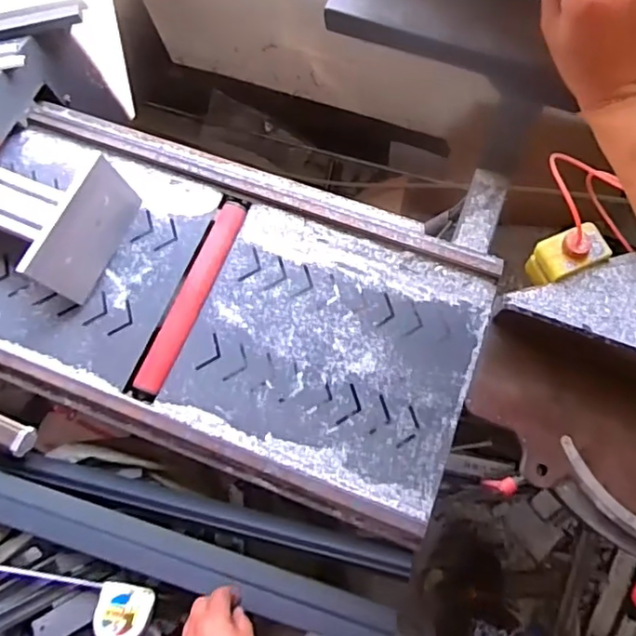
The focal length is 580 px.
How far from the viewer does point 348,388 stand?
848 millimetres

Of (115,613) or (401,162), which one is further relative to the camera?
(401,162)

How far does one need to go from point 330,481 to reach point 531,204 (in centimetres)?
102.4

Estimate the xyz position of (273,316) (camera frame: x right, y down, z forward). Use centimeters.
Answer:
(-6.1, -0.8, 88.3)

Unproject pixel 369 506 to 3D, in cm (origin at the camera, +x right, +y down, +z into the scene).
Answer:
(7.2, 23.3, 79.2)

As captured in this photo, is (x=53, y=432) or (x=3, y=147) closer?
(x=3, y=147)

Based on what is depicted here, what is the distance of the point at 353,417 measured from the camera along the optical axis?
834 millimetres

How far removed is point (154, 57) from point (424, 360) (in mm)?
902

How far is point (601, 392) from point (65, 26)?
998 mm

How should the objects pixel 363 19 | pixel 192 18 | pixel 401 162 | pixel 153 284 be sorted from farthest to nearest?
pixel 401 162, pixel 192 18, pixel 153 284, pixel 363 19

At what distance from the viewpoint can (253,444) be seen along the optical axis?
2.747 ft

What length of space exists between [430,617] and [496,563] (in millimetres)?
183

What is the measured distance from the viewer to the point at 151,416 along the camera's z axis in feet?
2.809

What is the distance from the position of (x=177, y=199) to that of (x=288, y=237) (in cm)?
19.9

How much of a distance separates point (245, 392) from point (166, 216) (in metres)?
0.315

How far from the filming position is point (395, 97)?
1356 millimetres

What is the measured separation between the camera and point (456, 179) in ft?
4.446

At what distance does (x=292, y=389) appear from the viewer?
85.3 centimetres

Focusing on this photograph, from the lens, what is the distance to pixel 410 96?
134.0 centimetres

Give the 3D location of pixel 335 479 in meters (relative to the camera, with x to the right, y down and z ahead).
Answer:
(0.028, 0.204, 0.812)

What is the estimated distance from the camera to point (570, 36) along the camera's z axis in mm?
334

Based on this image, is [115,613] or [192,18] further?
[192,18]

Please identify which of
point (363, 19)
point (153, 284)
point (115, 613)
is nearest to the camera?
point (363, 19)
